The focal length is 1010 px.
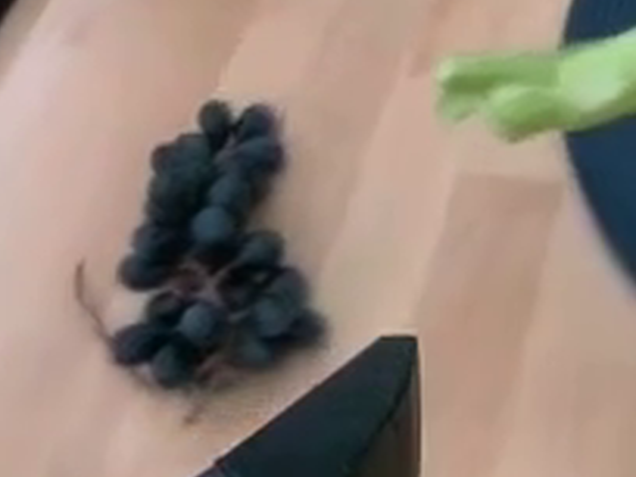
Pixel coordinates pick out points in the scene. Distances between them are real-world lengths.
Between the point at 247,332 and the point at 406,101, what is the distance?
138mm

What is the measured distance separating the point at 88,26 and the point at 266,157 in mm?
170

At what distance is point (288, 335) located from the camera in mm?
404

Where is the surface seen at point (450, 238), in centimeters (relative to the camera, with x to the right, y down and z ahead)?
(5.6, 0.0, 42.1)

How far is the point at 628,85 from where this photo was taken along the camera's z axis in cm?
20.6

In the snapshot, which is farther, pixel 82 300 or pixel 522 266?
pixel 82 300

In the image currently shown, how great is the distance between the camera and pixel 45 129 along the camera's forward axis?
542 millimetres

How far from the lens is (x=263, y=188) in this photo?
0.463 m

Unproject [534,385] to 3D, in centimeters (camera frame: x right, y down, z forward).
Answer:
(8.2, 5.5, 37.3)

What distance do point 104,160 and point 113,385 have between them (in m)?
0.125

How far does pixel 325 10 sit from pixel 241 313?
186 millimetres

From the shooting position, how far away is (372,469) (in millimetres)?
81

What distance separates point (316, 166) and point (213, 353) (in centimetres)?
10.7

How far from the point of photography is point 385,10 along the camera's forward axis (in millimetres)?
506

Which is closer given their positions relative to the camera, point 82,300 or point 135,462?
point 135,462

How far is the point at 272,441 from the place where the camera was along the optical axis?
8.0 cm

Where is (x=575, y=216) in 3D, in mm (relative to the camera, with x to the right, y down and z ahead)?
(106, -9, 405)

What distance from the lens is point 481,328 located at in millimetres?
393

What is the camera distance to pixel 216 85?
1.697ft

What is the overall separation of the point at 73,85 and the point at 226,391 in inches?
8.47
